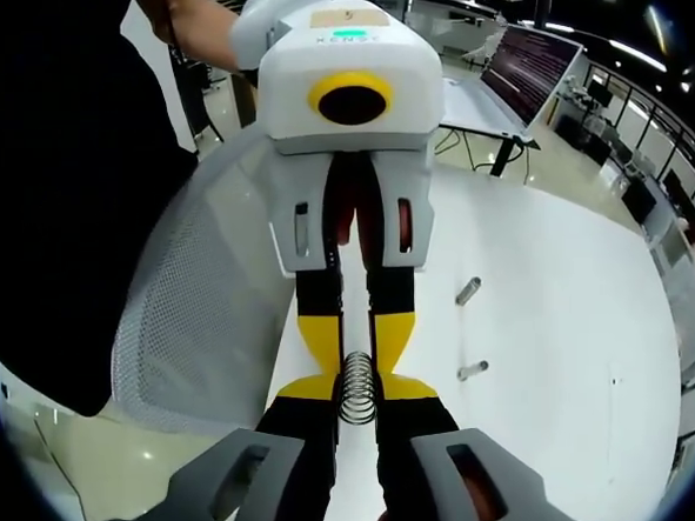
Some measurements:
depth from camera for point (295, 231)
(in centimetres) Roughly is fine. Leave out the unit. 12
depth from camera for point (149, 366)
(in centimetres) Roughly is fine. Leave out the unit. 15
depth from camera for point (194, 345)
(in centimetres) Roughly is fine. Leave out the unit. 22
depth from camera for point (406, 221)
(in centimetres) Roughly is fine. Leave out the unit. 12
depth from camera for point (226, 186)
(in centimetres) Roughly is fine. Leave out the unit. 29
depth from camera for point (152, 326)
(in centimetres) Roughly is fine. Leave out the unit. 17
